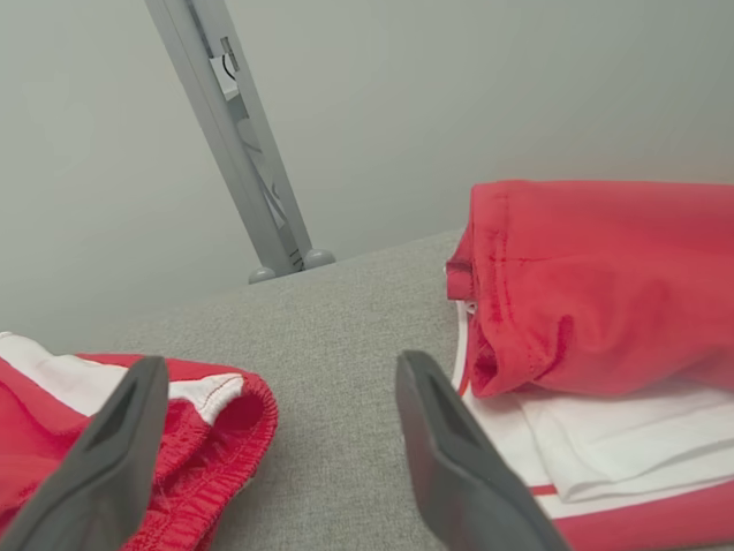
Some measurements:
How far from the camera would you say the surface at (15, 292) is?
Approx. 70.5 centimetres
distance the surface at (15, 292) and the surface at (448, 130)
Approx. 59.0 centimetres
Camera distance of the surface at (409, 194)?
Approx. 67.2 centimetres
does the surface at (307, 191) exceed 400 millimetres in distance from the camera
Yes
